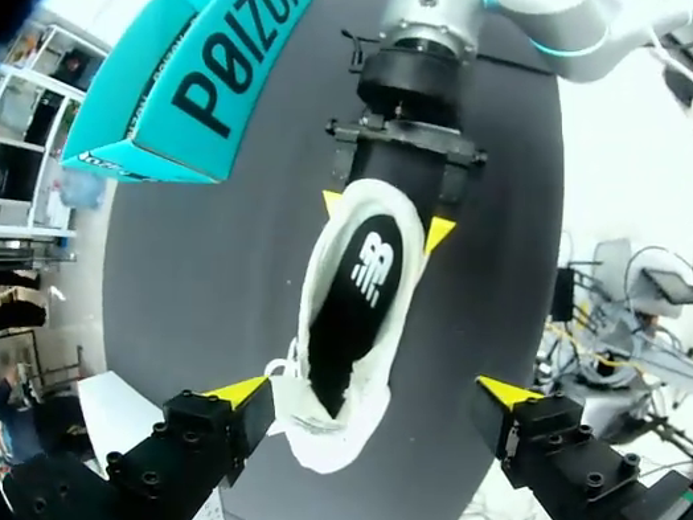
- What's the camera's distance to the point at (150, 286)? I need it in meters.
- Approximately 0.354 meters
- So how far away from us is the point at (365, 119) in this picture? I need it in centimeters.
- Approximately 24.2 centimeters
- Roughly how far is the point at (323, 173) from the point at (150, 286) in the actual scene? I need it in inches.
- Approximately 12.3 inches
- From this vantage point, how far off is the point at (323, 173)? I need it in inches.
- Approximately 11.8 inches
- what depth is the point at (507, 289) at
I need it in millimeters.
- Approximately 253 millimeters
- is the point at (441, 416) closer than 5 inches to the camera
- No
